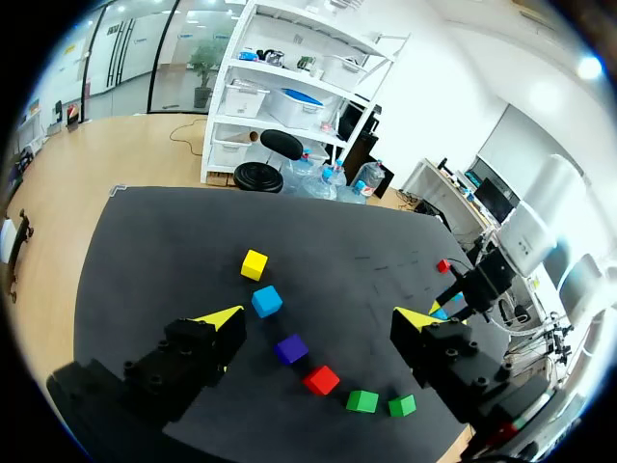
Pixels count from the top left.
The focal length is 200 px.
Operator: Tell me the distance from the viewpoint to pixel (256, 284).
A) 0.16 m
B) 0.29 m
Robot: B
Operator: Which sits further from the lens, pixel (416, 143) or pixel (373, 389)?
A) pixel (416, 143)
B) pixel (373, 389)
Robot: A
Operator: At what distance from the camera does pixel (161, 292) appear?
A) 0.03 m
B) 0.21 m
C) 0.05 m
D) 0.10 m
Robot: B
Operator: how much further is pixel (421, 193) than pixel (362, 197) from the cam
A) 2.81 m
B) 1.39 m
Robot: B
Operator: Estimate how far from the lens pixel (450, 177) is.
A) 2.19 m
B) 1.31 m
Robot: A
